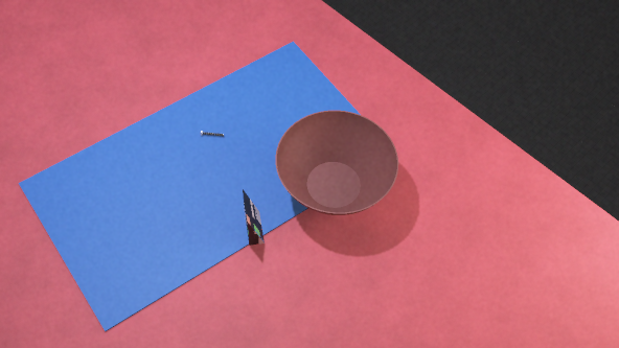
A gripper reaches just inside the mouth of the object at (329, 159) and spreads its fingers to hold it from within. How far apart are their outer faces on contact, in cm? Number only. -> 15.2
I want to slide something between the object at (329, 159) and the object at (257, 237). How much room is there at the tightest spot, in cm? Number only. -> 4.6
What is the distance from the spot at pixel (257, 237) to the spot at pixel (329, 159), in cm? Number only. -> 15.7
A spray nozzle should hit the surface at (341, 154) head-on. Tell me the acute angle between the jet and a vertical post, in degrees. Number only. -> 49
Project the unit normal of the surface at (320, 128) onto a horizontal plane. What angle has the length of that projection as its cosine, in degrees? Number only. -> 31
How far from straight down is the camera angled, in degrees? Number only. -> 32
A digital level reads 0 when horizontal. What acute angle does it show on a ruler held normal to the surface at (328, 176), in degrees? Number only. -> 90
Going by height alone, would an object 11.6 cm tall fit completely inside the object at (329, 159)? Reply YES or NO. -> NO
